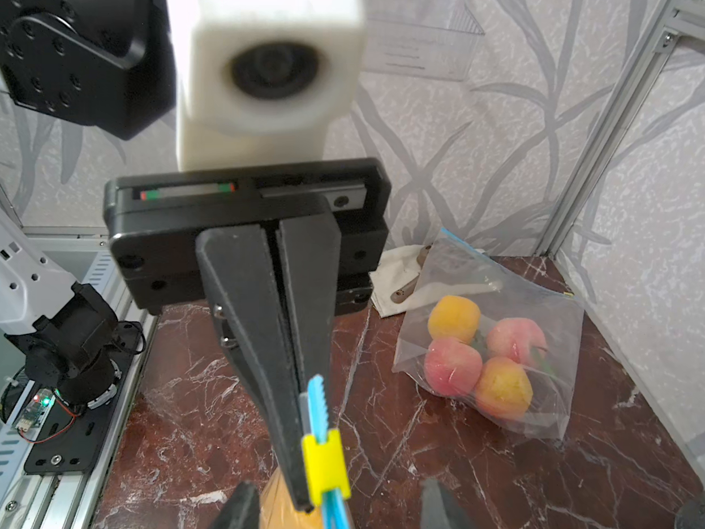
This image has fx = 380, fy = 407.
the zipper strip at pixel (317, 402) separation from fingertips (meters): 0.023
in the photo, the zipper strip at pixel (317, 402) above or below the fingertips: above
